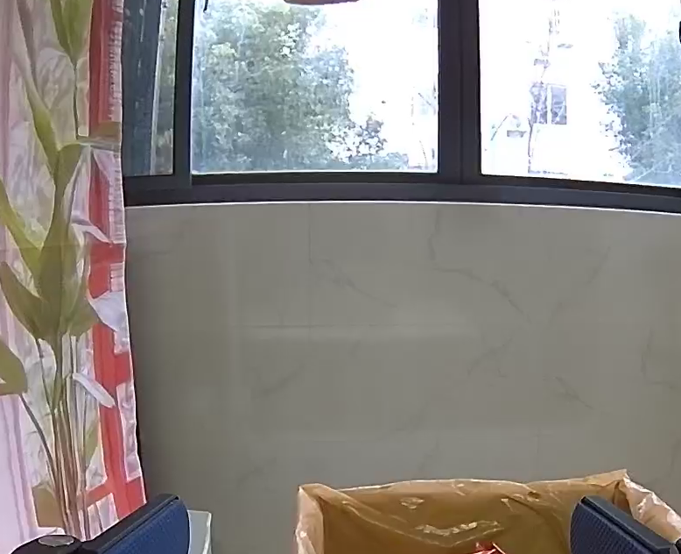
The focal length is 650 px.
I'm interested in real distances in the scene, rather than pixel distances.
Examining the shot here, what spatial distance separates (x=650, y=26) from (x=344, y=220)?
3.621 feet

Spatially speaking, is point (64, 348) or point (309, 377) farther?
point (309, 377)

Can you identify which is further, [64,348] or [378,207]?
[378,207]

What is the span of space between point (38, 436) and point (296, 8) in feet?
4.49

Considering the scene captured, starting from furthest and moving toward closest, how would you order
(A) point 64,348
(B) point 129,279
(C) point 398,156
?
(C) point 398,156, (B) point 129,279, (A) point 64,348

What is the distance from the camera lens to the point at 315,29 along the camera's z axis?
1678mm

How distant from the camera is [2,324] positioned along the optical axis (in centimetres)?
59.4

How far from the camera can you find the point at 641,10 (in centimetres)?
169.8

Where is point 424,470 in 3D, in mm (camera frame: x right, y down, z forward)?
(213, 494, 1629)

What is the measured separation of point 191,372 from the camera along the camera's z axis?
5.152 feet

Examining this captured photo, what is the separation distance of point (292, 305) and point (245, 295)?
116 mm

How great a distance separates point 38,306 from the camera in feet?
2.19

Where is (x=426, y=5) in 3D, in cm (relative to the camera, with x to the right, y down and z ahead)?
(22.5, -74.5, 168.2)

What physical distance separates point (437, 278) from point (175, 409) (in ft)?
2.36

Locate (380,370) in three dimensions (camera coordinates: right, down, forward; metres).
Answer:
(0.097, 0.228, 1.600)

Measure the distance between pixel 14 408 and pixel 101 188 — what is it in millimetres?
328

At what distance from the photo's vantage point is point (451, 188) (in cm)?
168.9

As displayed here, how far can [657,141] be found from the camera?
173.4cm

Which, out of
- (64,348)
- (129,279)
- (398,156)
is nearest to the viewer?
(64,348)

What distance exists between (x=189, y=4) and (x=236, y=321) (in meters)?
0.86

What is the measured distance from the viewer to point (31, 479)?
0.63 metres

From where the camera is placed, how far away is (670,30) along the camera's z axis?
5.599ft

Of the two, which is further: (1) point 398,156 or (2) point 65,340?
(1) point 398,156
